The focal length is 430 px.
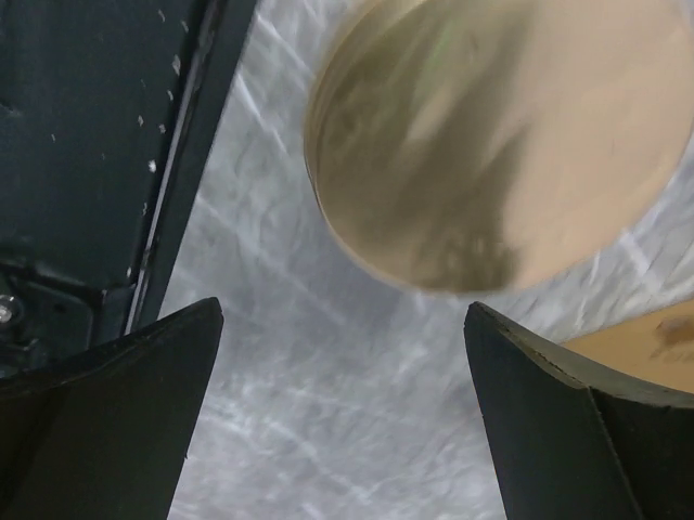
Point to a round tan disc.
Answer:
(499,130)

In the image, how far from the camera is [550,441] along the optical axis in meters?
0.084

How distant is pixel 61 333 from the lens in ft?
0.697

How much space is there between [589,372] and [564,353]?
0.036ft

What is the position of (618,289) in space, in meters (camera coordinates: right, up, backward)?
(0.125, -0.015, -0.202)

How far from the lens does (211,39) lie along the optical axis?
0.145 m

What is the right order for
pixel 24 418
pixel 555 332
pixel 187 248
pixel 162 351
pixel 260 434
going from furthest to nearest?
pixel 260 434 → pixel 555 332 → pixel 187 248 → pixel 162 351 → pixel 24 418

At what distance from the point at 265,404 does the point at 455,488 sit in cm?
15.5

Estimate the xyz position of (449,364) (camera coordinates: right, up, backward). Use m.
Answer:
(0.051, -0.058, -0.231)

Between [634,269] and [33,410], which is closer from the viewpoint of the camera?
[33,410]

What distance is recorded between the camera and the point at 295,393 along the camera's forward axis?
0.808ft

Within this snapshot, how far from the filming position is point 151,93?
153 millimetres

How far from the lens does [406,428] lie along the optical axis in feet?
0.863

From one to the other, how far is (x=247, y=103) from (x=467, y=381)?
182 millimetres

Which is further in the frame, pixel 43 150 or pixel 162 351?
pixel 43 150

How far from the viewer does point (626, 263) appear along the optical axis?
19.3 cm

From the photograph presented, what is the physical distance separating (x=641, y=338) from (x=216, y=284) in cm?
20.4

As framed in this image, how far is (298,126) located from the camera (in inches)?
6.34
